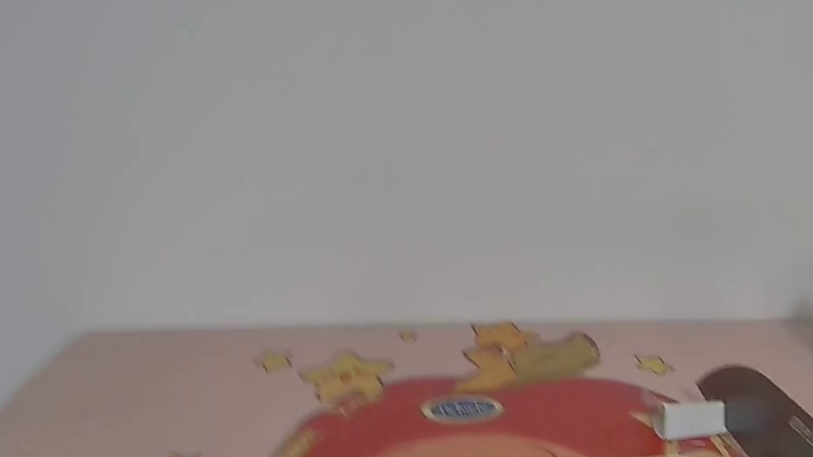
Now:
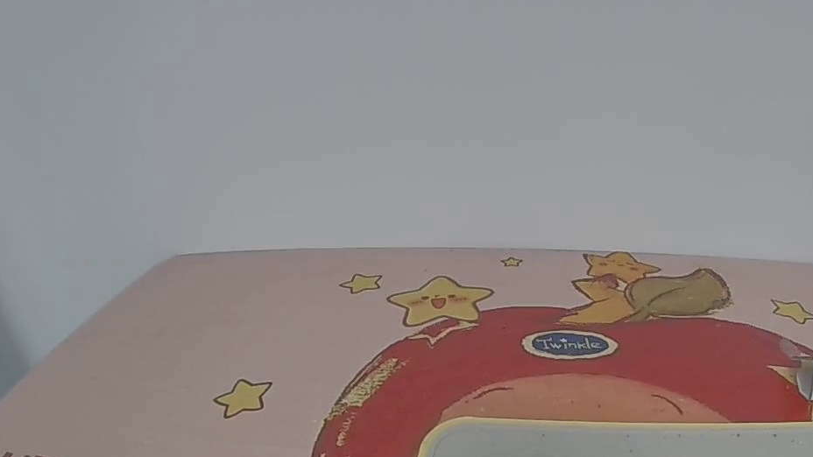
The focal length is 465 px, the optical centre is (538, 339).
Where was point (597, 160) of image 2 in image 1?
out of view
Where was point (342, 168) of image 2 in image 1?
out of view
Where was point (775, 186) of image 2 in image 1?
out of view
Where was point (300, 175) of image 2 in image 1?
out of view
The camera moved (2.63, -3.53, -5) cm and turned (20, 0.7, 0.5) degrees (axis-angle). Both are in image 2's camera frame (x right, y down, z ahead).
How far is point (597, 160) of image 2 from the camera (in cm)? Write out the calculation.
Match in image 1: out of view, so can't triangulate
Depth ~ 44.2 cm
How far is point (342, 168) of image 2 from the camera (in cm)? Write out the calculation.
Match in image 1: out of view, so can't triangulate
Depth ~ 41.1 cm
